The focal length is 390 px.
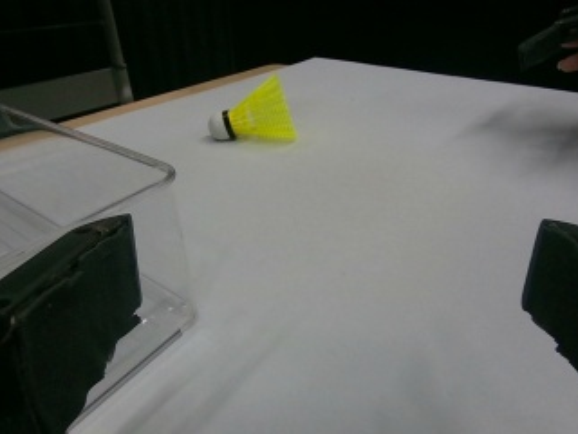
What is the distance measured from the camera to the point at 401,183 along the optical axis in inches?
12.25

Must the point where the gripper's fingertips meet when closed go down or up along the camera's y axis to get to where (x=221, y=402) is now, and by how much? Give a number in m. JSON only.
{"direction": "down", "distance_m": 0.067}

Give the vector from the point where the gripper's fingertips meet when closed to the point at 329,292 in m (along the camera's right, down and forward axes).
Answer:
(0.010, 0.032, 0.095)

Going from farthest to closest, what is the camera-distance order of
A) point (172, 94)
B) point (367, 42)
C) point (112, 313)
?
point (367, 42) → point (172, 94) → point (112, 313)

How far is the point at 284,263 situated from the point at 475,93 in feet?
1.414

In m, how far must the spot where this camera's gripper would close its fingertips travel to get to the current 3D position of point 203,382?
0.092

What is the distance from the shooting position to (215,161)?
0.348 meters

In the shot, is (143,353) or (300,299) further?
(300,299)

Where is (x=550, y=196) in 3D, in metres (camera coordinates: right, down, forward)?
(0.199, -0.016, 0.294)

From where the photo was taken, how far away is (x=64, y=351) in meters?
0.065

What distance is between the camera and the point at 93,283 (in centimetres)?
7.4

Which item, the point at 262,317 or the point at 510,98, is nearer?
the point at 262,317

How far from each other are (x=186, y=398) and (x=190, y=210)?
0.146 m

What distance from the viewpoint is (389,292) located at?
20.9cm

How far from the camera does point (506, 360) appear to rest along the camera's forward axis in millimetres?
173

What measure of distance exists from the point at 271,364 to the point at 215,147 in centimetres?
24.9

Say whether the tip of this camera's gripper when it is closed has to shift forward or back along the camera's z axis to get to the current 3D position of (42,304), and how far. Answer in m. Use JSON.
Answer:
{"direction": "back", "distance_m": 0.053}

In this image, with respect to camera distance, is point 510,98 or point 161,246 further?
point 510,98

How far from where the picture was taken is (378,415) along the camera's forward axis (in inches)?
5.98

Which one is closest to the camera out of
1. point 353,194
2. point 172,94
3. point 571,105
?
point 353,194

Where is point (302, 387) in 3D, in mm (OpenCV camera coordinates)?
(6, 71, 162)

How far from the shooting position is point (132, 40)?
1.138m

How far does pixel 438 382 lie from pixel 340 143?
0.259m

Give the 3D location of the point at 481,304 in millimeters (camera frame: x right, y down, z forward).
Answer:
(100, 45, 201)

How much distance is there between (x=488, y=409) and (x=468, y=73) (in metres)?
0.653

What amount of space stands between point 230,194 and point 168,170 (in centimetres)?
14.7

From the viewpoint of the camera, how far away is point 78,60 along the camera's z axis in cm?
117.8
